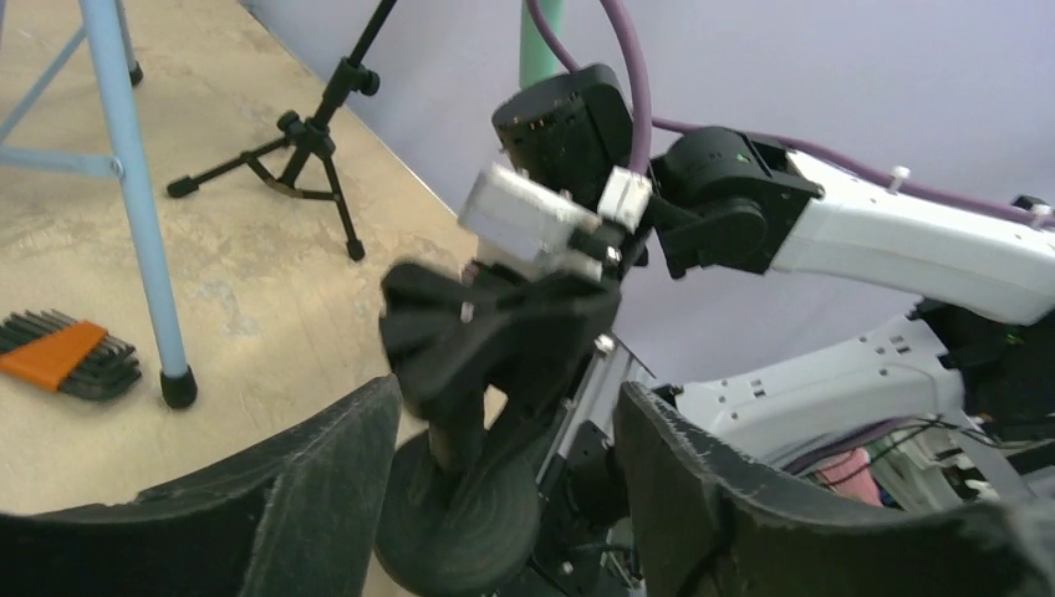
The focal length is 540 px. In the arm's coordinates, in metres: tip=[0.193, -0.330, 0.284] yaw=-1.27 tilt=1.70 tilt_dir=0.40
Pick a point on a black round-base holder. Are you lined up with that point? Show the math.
Black round-base holder: pixel (452, 552)
Spot straight below the gripper: below the image
Offset right in the image ≈ 0.088 m
Offset up in the image ≈ 0.052 m
Image right, in the arm's axes = (cos(yaw), sin(yaw)) = (cos(-1.27), sin(-1.27)) = (0.296, -0.955)
Image up, in the arm's axes = (-sin(yaw), cos(yaw)) = (0.955, 0.296)
Move = offset right · image right + offset up · image up = 0.088 · (0.296, -0.955) + 0.052 · (0.955, 0.296) = (0.076, -0.069) m
Target = tip + move = (0.193, -0.330) + (0.076, -0.069) = (0.269, -0.399) m
Distance to move = √(0.076² + (-0.069)²) = 0.103 m
Lined up (within 0.02 m)? 0.103 ≥ 0.02, so no
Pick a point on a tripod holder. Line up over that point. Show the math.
Tripod holder: pixel (305, 131)
Spot straight below the gripper: below the image
Offset right in the image ≈ -0.114 m
Offset up in the image ≈ 0.354 m
Image right, in the arm's axes = (cos(yaw), sin(yaw)) = (cos(-1.27), sin(-1.27)) = (0.296, -0.955)
Image up, in the arm's axes = (-sin(yaw), cos(yaw)) = (0.955, 0.296)
Move = offset right · image right + offset up · image up = -0.114 · (0.296, -0.955) + 0.354 · (0.955, 0.296) = (0.304, 0.214) m
Target = tip + move = (0.193, -0.330) + (0.304, 0.214) = (0.497, -0.116) m
Distance to move = √(0.304² + 0.214²) = 0.372 m
Lined up before moving (within 0.02 m)? 0.372 ≥ 0.02, so no
